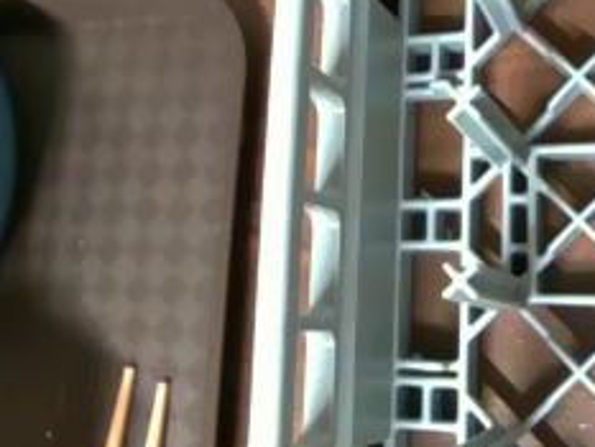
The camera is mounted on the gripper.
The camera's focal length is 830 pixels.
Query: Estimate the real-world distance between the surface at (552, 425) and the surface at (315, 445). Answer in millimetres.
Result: approximately 95 mm
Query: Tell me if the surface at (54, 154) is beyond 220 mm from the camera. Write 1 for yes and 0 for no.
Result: 1
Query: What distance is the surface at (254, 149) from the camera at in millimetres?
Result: approximately 371 mm
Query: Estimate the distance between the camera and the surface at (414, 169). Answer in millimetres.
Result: approximately 333 mm
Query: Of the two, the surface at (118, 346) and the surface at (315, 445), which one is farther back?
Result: the surface at (118, 346)
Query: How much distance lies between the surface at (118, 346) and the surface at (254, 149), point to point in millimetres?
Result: approximately 107 mm
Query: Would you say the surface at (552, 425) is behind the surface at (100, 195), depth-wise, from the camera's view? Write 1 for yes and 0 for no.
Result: 0
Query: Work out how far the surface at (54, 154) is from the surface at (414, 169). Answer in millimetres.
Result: approximately 183 mm
